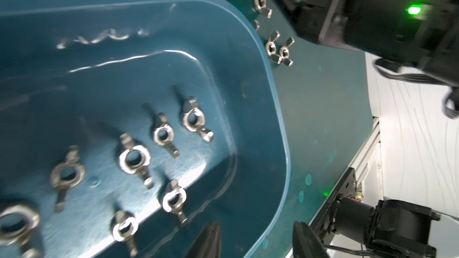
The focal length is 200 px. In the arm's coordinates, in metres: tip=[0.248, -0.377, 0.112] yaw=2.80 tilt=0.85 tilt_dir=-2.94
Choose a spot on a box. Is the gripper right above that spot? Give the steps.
Box: at (283, 147)
Spot straight below the gripper: (179, 184)
Error right in the image ~ 0.065 m
Error up in the image ~ 0.027 m
Image right, in the arm's axes = (cos(yaw), sin(yaw)) = (cos(2.80), sin(2.80)) = (-0.942, 0.335)
Image up, in the arm's axes = (-sin(yaw), cos(yaw)) = (-0.335, -0.942)
Move = error right * image right + error up * image up = 0.065 * (-0.942, 0.335) + 0.027 * (-0.335, -0.942) = (-0.070, -0.004) m
Target = tip + move = (0.248, -0.377) + (-0.070, -0.004) = (0.178, -0.381) m
Length of the move = sqrt((-0.070)**2 + (-0.004)**2) = 0.070 m
Lined up (within 0.02 m)? 0.070 >= 0.02, so no
